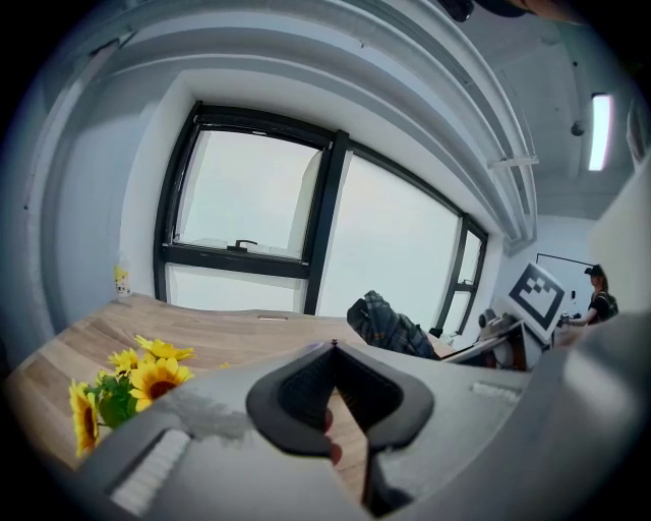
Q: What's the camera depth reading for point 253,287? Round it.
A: About 83 centimeters.
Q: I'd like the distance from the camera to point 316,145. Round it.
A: 78 centimeters or so.
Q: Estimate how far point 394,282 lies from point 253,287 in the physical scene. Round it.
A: About 103 centimeters apart.
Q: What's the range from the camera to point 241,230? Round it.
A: Roughly 79 centimeters from the viewpoint.
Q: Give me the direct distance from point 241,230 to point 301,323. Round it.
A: It comes to 61 centimeters.
